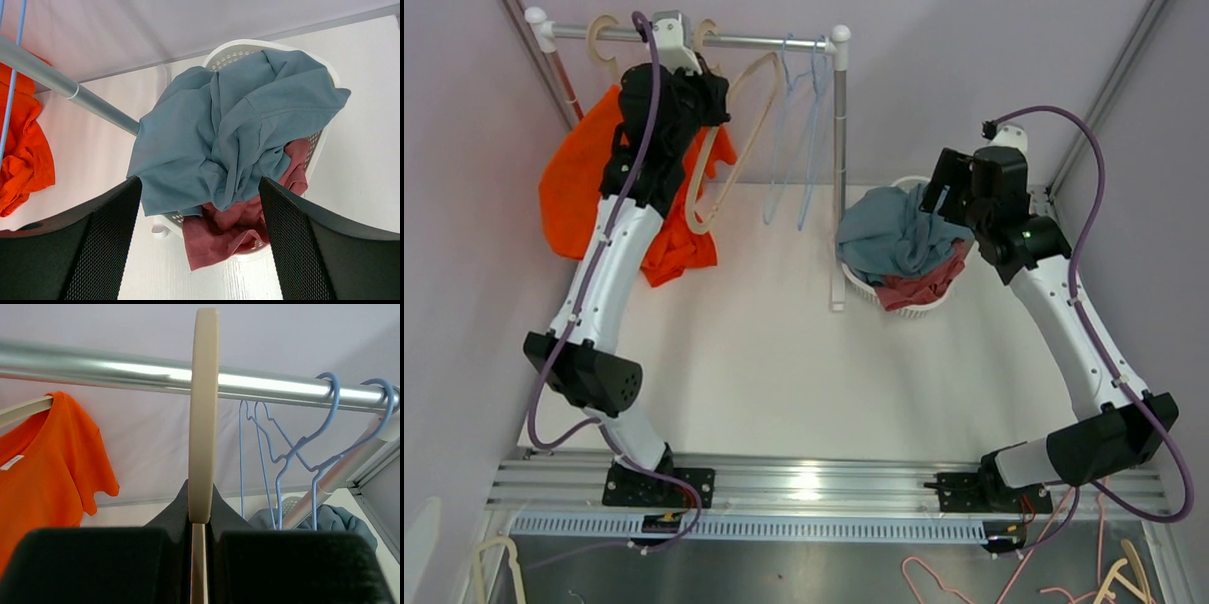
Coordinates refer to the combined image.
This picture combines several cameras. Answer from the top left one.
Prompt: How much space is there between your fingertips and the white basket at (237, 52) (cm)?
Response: 37.0 centimetres

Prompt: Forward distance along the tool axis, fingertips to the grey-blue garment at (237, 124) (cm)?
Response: 12.3 centimetres

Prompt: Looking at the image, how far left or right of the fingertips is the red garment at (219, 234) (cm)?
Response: Right 2.6 centimetres

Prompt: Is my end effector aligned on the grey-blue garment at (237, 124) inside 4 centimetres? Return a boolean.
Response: False

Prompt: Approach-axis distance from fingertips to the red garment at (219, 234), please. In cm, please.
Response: 5.4 centimetres

